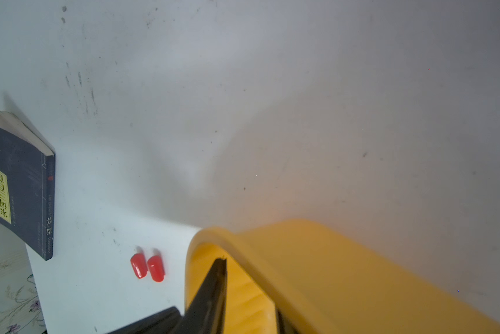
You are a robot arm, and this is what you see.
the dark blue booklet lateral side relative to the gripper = Left.
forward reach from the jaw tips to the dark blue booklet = 16 centimeters.
